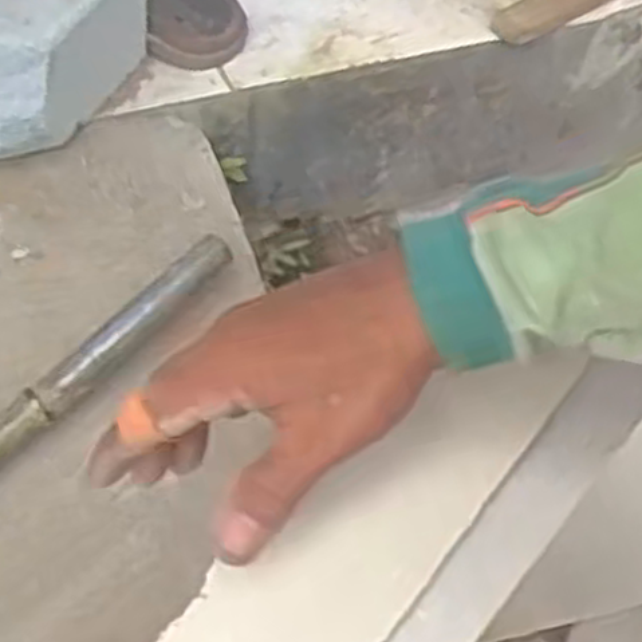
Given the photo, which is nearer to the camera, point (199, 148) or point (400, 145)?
point (199, 148)

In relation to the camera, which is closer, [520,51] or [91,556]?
[91,556]

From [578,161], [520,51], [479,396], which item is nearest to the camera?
[479,396]

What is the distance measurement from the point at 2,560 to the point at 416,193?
0.512 m

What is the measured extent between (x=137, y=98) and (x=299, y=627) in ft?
1.512

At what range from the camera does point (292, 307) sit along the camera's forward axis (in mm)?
435

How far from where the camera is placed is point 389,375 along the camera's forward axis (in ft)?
1.378

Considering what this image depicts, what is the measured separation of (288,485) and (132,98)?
1.462 feet

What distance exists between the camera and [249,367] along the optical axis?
1.419 feet

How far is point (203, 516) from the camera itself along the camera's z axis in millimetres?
699

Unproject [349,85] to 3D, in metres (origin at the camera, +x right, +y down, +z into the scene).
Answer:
(0.023, -0.188, 0.853)

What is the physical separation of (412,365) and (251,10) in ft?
1.712

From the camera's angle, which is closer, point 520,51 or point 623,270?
point 623,270

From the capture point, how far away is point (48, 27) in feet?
2.198

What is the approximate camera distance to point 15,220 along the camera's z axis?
0.724 meters

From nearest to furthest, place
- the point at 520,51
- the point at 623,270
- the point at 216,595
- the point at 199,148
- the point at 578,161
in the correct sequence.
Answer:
the point at 623,270, the point at 216,595, the point at 199,148, the point at 520,51, the point at 578,161

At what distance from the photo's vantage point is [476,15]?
2.954 feet

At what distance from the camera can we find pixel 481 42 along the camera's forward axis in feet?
2.906

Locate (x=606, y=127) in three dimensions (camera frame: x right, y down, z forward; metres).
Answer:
(0.271, -0.184, 1.033)

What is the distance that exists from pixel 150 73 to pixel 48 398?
10.87 inches

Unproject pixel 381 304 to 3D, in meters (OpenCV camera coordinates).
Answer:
(0.024, -0.007, 0.428)

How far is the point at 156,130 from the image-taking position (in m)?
0.786

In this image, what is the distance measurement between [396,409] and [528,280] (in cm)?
7.3
